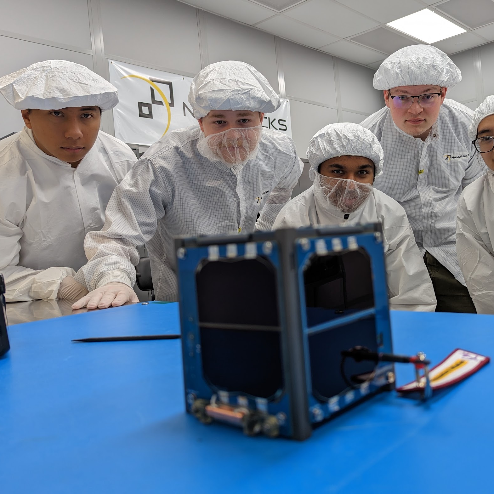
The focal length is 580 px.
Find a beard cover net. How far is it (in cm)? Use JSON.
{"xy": [231, 145], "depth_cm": 145.4}
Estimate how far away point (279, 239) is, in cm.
54.2
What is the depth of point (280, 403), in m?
0.555
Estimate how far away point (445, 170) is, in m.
1.618
